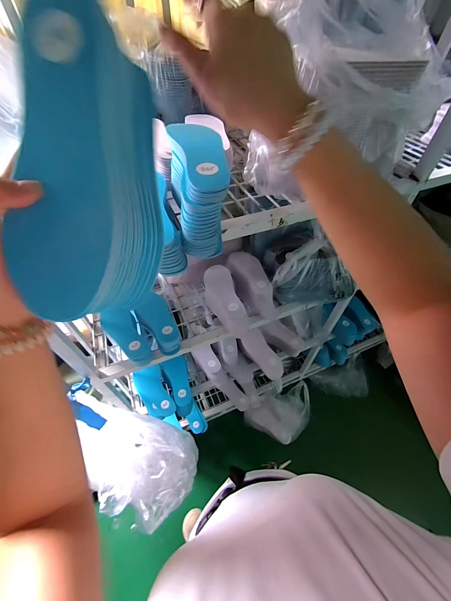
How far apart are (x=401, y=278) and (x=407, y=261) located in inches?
0.67

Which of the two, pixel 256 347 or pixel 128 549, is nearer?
pixel 256 347

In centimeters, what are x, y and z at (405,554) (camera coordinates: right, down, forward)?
(12.7, 18.0, 18.0)

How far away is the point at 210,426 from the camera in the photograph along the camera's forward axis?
54.56 inches

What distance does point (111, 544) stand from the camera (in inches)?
42.37

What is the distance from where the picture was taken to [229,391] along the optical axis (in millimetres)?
1198

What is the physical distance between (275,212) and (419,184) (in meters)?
0.34

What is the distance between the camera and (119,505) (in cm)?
52.7

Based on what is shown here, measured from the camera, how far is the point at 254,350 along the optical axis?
95.2 centimetres

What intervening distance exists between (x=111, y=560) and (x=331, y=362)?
128.2 cm

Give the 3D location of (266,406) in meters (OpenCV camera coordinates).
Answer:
(0.192, 0.496, 1.198)

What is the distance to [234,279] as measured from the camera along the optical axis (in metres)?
0.74

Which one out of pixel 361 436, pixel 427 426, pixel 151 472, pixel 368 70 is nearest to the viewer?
pixel 427 426

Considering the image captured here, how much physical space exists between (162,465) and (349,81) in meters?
0.85

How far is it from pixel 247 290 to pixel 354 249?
46.2 cm

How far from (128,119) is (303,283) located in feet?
1.89

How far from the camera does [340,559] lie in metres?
0.19

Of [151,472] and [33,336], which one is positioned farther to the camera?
[151,472]

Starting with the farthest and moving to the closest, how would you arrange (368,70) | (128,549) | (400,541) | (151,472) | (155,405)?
(128,549) > (155,405) > (151,472) > (368,70) > (400,541)

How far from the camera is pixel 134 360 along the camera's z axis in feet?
1.99

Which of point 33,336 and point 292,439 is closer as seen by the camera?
point 33,336

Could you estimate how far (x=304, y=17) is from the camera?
1.057ft

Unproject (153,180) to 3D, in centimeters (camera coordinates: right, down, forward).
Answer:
(-6.2, -10.3, 21.8)
